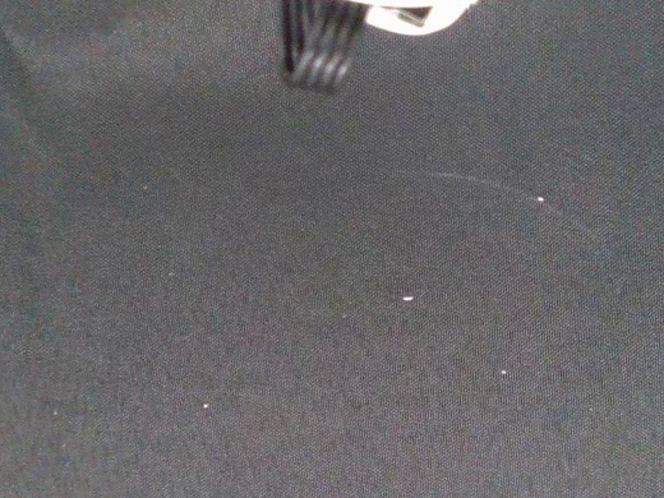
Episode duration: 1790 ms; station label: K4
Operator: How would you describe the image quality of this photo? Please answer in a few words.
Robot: Grainy and somewhat soft.
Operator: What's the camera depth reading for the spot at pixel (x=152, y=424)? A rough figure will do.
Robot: approximately 9 inches
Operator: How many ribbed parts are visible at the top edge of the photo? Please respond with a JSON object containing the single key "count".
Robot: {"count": 1}
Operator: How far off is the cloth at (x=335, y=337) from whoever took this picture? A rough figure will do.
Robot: approximately 9 inches
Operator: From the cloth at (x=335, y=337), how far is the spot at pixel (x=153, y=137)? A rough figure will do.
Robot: approximately 3 inches
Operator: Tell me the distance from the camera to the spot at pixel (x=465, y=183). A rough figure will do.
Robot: approximately 9 inches
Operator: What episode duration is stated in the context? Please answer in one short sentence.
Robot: The stated episode duration is 1790 ms.
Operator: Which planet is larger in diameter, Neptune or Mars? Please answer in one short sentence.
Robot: Neptune is larger in diameter than Mars.
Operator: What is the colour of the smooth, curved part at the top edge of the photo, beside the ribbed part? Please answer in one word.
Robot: White
